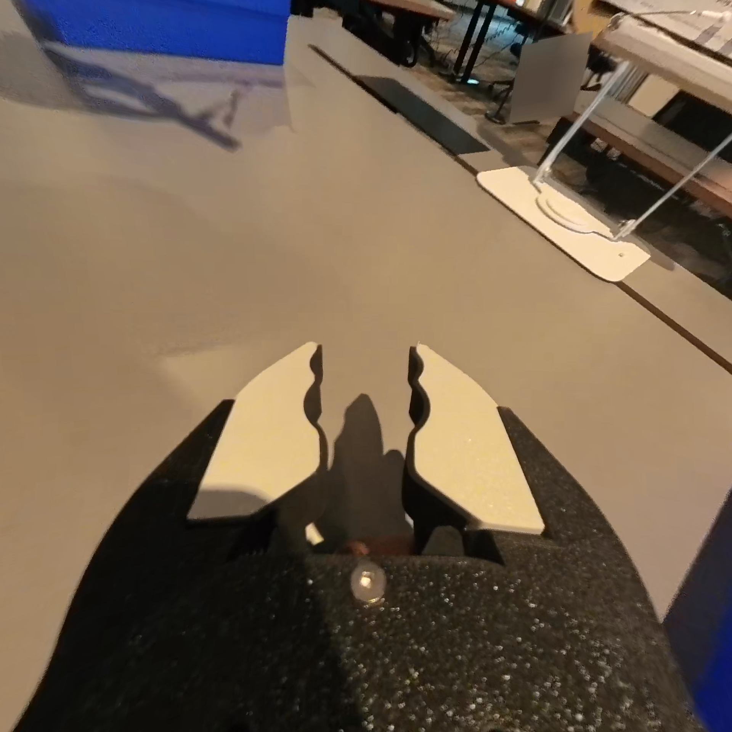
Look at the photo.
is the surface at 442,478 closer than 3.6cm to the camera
no
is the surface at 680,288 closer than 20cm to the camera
no
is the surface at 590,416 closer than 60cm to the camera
yes
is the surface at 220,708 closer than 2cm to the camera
no
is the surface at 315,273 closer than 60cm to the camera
yes
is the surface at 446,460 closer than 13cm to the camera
yes
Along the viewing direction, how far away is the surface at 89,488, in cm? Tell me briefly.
It's 13.5cm away.
